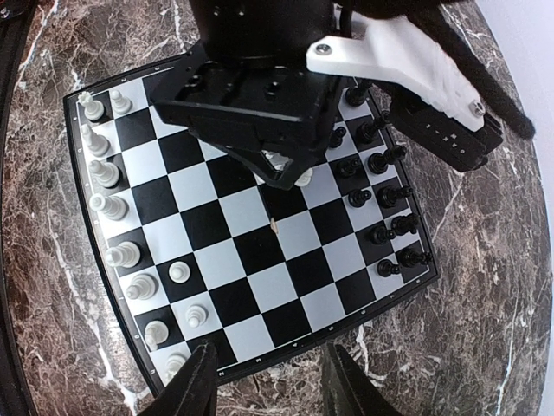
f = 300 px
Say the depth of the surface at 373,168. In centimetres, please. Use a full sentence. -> The distance between the lens and the surface at 373,168 is 24.6 centimetres.
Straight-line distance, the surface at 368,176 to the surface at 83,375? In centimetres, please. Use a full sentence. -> Measured point to point, the surface at 368,176 and the surface at 83,375 are 31.4 centimetres apart.
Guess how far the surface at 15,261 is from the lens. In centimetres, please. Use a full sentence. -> Measured from the camera, the surface at 15,261 is 20.2 centimetres away.
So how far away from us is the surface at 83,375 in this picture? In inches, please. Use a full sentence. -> In camera coordinates, the surface at 83,375 has a depth of 7.9 inches.
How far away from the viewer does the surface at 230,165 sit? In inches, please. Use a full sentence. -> From the viewpoint of this photo, the surface at 230,165 is 9.1 inches away.
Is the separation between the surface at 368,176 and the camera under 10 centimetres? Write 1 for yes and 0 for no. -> 0
